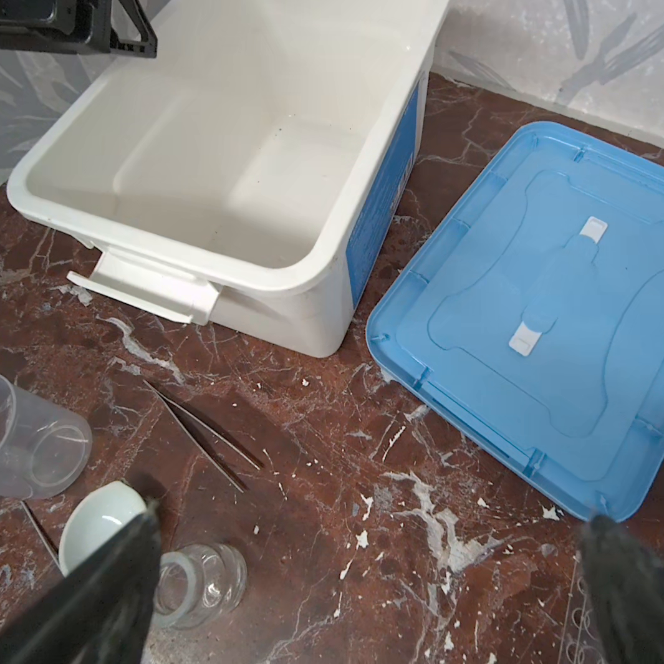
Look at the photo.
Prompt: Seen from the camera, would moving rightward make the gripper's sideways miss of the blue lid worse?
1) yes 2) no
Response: 2

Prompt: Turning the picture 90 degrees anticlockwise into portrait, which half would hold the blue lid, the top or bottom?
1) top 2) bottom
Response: 1

